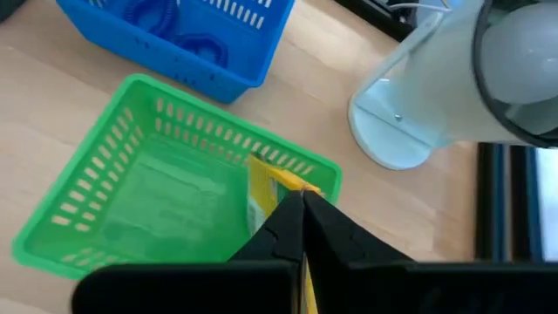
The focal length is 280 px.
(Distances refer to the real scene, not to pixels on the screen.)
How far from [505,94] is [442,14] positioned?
0.234 feet

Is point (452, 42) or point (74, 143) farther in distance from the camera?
point (74, 143)

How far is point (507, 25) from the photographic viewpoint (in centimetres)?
15.8

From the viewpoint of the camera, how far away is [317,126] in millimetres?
277

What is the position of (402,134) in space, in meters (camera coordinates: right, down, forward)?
(0.130, -0.021, 0.294)

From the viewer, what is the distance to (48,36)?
0.713 ft

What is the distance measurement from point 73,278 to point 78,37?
189 millimetres

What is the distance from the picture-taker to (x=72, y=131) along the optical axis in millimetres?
202

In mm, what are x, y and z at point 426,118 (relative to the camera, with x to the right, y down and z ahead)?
(123, -30, 233)

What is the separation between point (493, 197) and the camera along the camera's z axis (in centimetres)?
31.1

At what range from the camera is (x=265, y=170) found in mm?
159

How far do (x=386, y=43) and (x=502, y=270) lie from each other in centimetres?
37.0

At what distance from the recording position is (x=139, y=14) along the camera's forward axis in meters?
0.247

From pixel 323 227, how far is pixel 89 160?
14.0 cm

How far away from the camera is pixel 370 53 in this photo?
336mm

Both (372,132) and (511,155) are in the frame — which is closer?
(372,132)

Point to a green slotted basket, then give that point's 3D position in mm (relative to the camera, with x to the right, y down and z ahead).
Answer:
(166, 187), at (-83, 24, 211)

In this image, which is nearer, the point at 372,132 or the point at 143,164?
the point at 143,164
